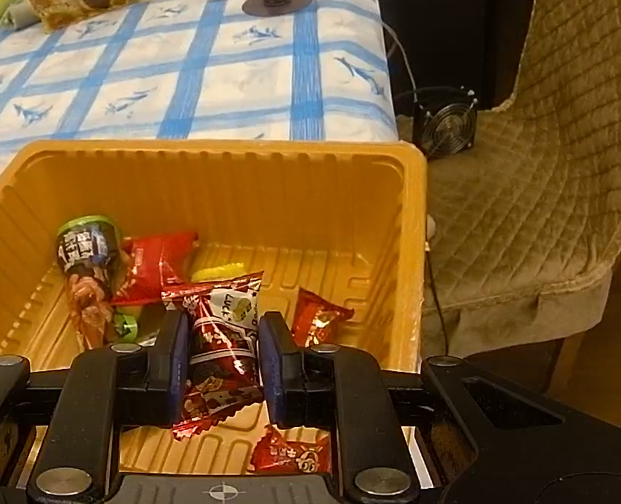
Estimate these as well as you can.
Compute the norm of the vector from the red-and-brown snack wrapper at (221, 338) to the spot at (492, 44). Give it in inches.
The distance is about 44.6 in.
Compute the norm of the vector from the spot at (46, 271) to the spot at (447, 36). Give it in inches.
The distance is about 38.8 in.
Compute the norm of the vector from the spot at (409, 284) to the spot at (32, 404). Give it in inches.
The distance is about 7.1 in.
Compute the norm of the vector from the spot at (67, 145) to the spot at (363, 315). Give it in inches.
The distance is about 8.9 in.
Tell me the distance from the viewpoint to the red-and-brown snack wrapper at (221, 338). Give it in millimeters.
Estimated at 130 mm.
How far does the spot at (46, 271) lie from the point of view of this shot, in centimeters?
It's about 35.0 cm away.
